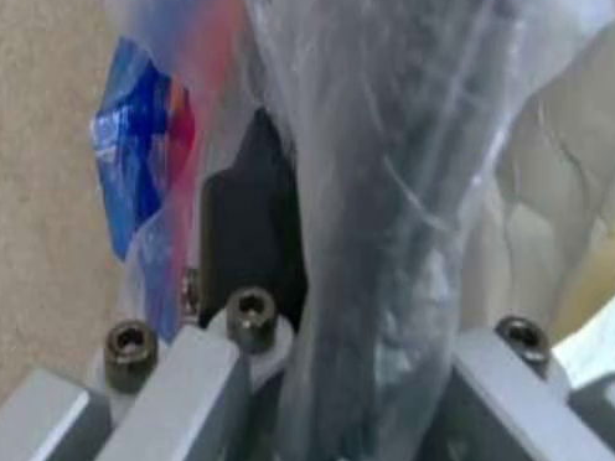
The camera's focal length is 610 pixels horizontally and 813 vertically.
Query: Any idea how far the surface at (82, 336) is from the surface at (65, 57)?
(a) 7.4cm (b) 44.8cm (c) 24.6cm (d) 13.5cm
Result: (d) 13.5cm
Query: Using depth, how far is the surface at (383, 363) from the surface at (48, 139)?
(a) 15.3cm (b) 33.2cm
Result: (b) 33.2cm
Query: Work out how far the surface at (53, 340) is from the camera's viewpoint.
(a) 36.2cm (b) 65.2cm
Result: (a) 36.2cm
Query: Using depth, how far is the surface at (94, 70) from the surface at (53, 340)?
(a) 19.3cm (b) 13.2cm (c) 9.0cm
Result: (b) 13.2cm
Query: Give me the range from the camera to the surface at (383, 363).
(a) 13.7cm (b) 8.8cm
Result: (b) 8.8cm
